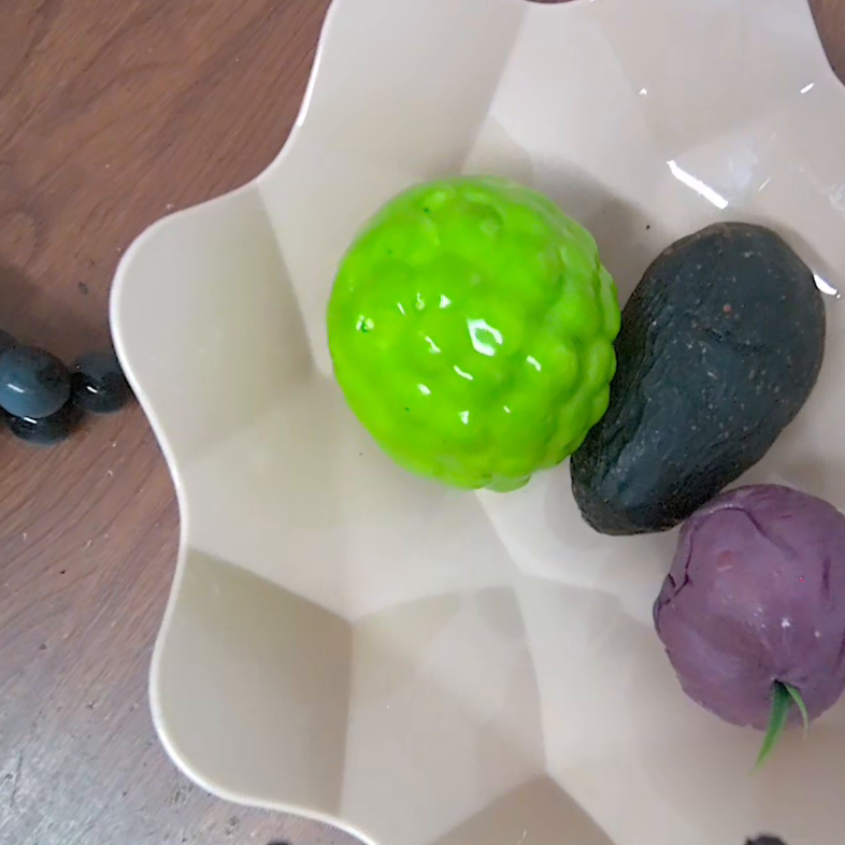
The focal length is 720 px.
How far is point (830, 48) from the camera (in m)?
0.27
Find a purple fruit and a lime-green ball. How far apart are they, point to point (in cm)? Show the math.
Purple fruit: at (768, 599), depth ≈ 17.2 cm
Lime-green ball: at (473, 312), depth ≈ 16.3 cm
Offset across the image ≈ 9.3 cm
Depth offset = 17.2 - 16.3 = 0.9 cm
Distance = √(offset across the image² + depth offset²) = √(9.3² + 0.9²) = 9.3 cm
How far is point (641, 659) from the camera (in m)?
0.23
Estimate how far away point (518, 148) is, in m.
0.22
